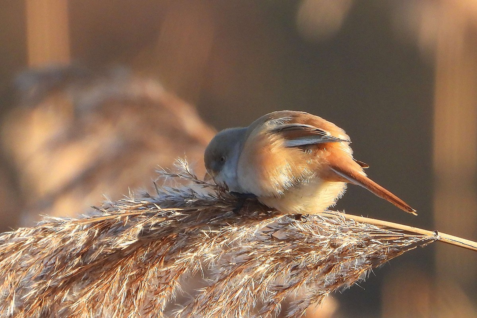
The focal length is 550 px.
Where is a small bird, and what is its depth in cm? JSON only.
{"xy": [290, 163], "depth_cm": 26.4}
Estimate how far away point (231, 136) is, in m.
0.30
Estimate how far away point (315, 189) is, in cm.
26.0
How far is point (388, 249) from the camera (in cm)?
24.3
